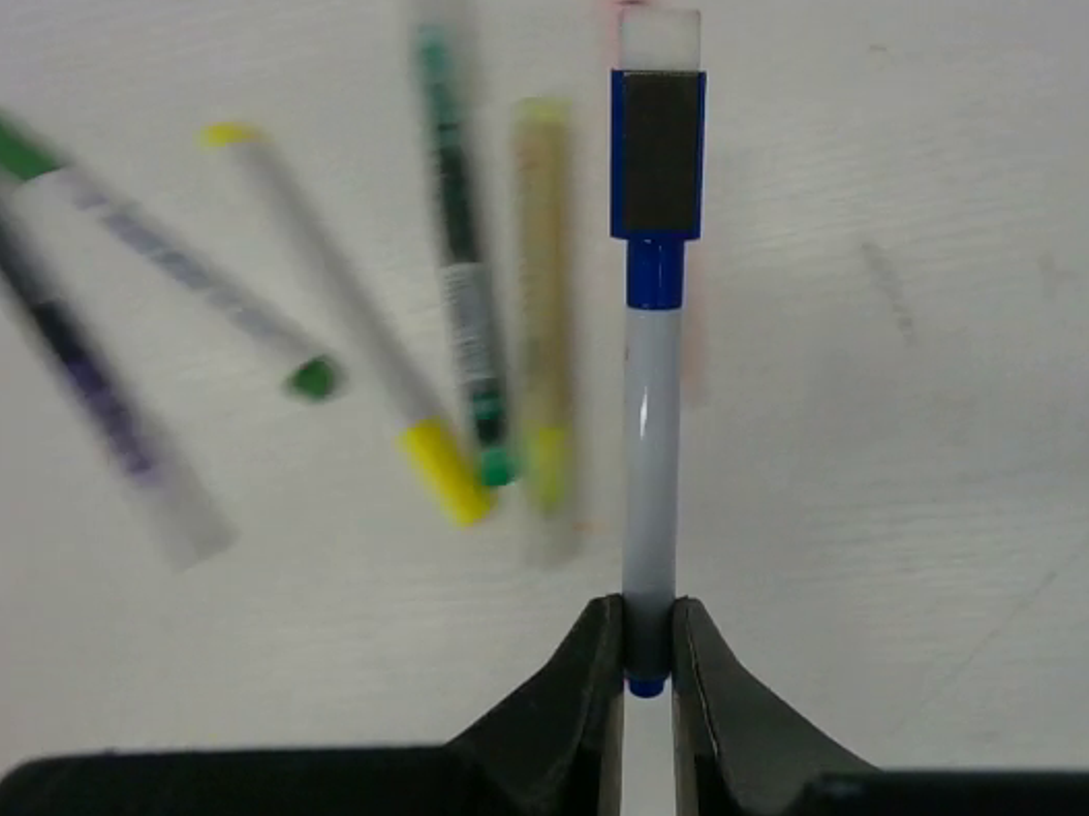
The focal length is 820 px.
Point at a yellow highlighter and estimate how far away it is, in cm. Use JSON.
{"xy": [428, 443], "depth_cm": 21.3}
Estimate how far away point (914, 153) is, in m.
0.186
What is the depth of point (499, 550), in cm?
22.0
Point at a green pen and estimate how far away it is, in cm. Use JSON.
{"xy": [44, 174], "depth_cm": 20.9}
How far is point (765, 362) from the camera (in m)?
0.200
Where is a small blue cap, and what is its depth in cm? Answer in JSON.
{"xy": [645, 686], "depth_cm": 14.1}
